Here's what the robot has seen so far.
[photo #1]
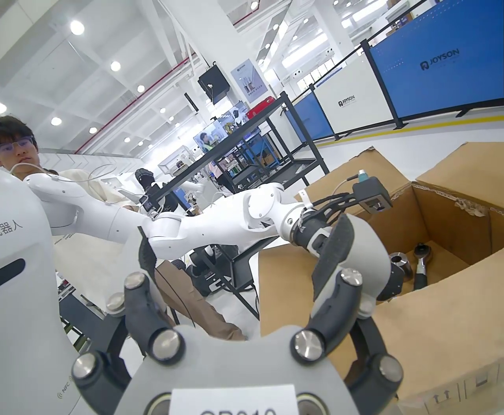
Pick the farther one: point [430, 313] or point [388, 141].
point [388, 141]

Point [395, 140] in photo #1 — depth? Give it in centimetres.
209

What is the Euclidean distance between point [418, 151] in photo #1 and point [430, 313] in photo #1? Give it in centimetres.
213

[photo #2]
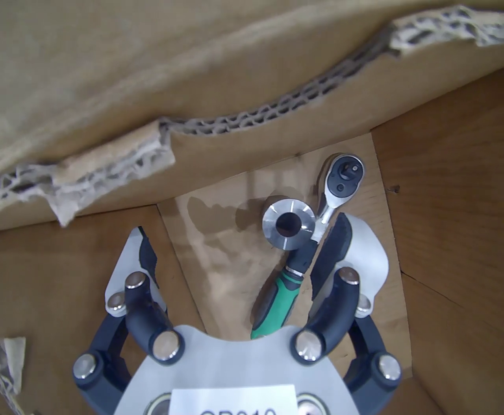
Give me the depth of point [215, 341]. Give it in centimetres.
6

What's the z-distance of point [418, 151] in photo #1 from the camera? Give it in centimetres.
168

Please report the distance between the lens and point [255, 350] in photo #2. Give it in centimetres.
6

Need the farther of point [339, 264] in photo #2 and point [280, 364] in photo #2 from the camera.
point [339, 264] in photo #2

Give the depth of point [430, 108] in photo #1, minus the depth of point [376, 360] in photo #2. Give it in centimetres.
194

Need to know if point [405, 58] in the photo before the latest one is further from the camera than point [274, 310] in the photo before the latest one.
yes

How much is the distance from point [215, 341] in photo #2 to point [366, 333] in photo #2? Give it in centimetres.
6

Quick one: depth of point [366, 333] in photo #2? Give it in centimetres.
8

